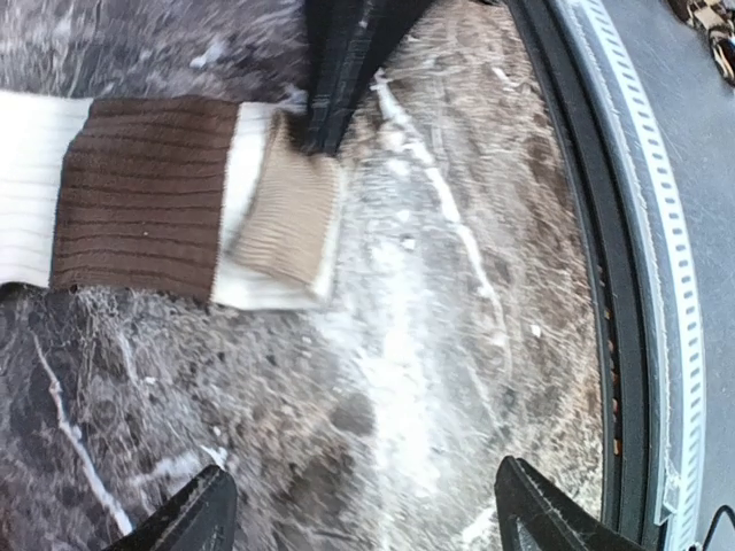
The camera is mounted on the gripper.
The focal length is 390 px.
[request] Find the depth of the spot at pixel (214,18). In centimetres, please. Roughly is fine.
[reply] 14 centimetres or so.
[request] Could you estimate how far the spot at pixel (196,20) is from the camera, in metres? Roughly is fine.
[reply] Around 0.14 metres.
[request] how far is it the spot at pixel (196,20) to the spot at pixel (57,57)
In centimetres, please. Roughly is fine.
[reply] Just about 7 centimetres.
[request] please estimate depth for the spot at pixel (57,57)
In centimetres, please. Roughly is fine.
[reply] The depth is 12 centimetres.
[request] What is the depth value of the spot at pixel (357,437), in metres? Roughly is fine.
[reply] The spot at pixel (357,437) sits about 0.13 metres away.
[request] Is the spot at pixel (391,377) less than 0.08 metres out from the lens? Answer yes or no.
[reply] no
